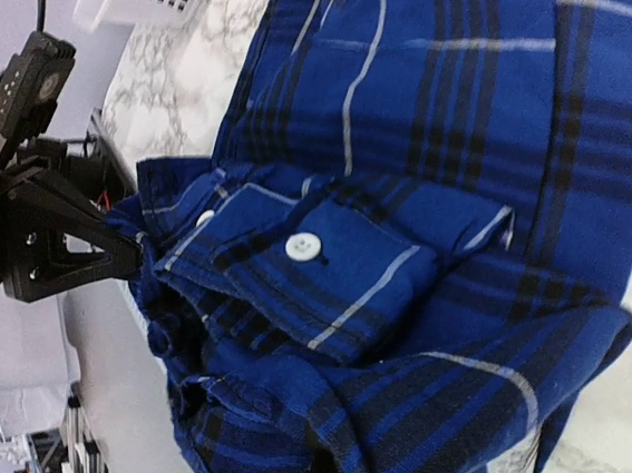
Q: For the plaid cloth near [454, 118], the stationary target, which direction must the white button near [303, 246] be moved horizontally in the image?
A: right
Q: To bring the white button over to the plaid cloth near [454, 118], does the robot need to move it down or up in the image?
A: up
